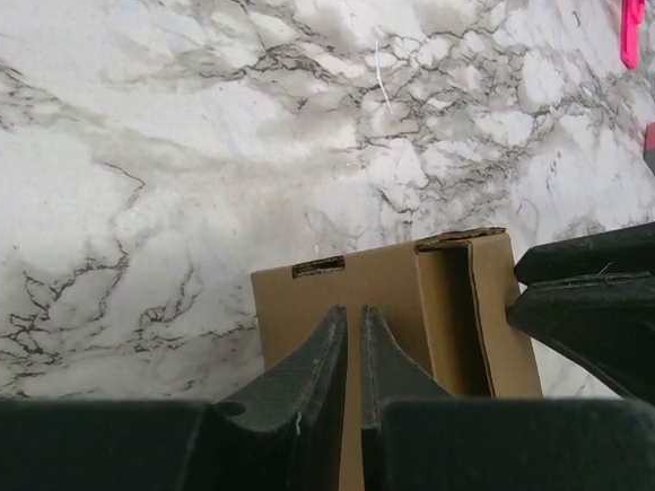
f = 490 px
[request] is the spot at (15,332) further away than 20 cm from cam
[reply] No
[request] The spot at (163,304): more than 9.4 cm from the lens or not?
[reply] Yes
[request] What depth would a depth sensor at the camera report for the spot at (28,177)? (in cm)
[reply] Roughly 16.2 cm
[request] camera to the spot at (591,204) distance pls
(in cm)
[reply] Roughly 41.4 cm
